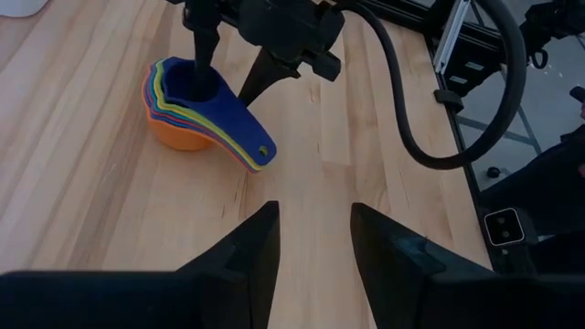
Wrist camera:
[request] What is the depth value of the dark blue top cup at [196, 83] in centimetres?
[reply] 27.9 cm
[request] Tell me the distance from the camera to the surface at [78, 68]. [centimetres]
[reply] 32.2 cm
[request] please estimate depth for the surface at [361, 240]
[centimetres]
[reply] 9.6 cm
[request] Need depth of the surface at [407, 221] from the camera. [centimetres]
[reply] 37.9 cm
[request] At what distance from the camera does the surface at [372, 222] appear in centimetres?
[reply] 8.8 cm
